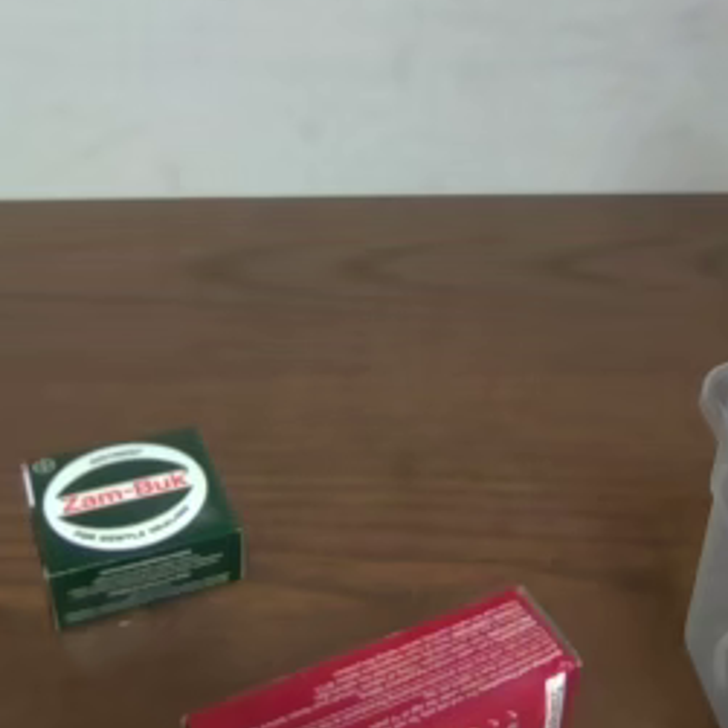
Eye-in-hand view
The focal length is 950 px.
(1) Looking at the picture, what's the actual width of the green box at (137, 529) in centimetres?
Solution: It's about 6.3 cm across.
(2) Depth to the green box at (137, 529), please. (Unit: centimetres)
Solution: I'd estimate 31.3 cm.
